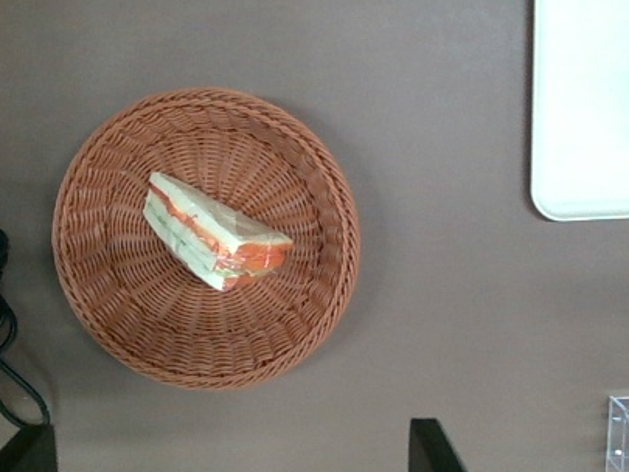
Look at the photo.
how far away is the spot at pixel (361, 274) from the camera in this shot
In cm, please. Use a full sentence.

The z-distance from the camera to the spot at pixel (361, 274) is 63.6 cm.

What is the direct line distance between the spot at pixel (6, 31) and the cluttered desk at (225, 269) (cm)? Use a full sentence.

I can't see the cluttered desk here.

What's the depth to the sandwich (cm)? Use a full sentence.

The sandwich has a depth from the camera of 51.4 cm.

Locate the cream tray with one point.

(623, 145)

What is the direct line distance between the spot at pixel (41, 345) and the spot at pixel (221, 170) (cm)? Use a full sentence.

The estimated distance from the spot at pixel (221, 170) to the spot at pixel (41, 345) is 27.9 cm.

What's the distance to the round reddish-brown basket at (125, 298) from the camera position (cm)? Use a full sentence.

The estimated depth of the round reddish-brown basket at (125, 298) from the camera is 62.3 cm.

